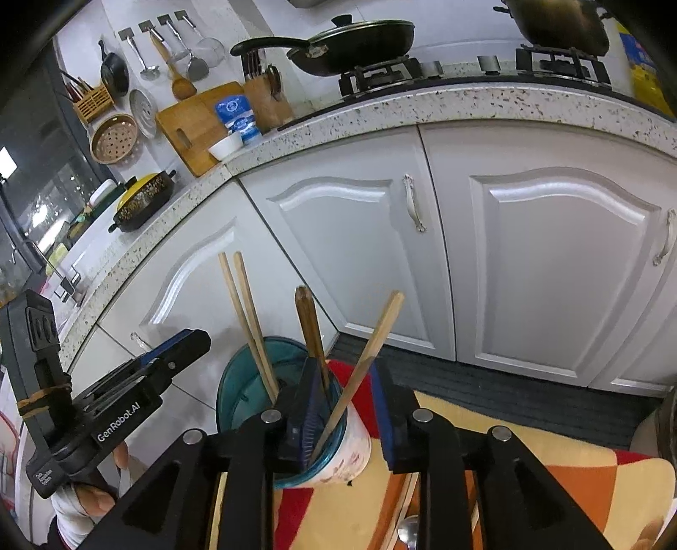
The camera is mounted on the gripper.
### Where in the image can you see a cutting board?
199,123

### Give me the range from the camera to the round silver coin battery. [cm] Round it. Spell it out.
can't see any round silver coin battery

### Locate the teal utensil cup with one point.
241,394

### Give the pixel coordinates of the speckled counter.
466,106

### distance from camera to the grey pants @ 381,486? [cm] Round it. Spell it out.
not visible

